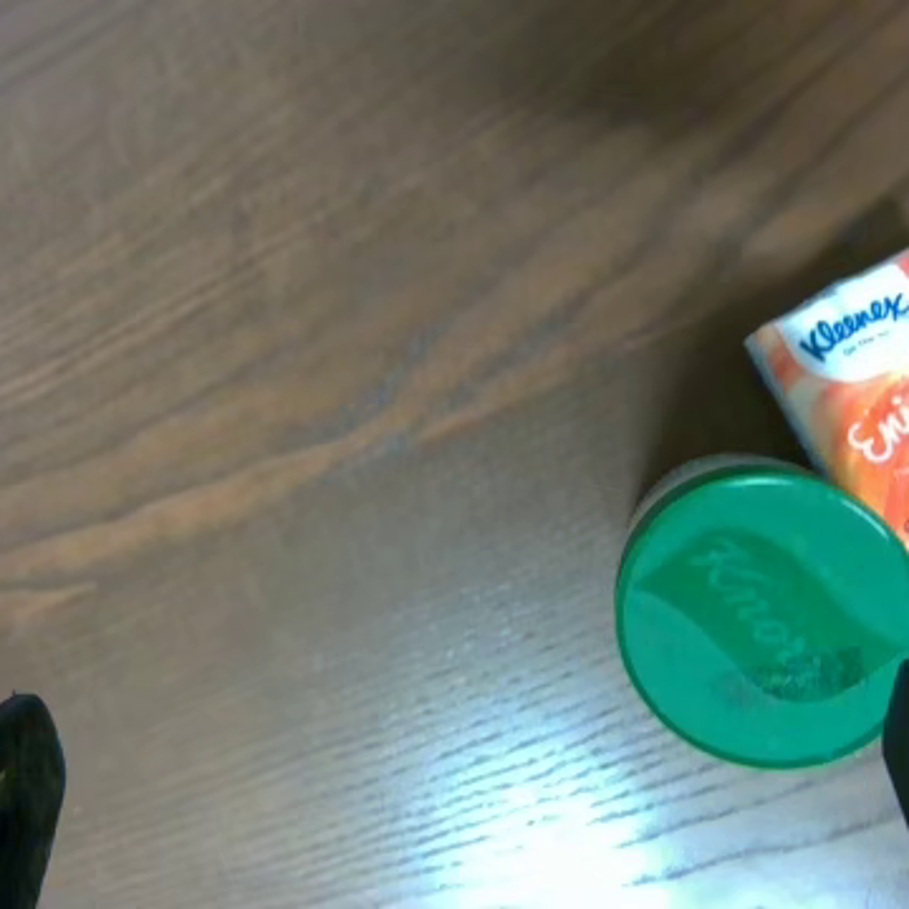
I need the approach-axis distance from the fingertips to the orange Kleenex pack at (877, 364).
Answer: About 13.6 cm.
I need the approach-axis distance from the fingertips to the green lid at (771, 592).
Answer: About 7.3 cm.
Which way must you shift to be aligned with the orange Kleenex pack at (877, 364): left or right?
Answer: Hmm, right.
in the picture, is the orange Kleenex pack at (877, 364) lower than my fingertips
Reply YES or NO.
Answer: NO.
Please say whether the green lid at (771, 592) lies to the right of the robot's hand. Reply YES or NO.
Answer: YES
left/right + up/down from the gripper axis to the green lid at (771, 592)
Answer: Shift 6.7 cm to the right and 2.7 cm down.
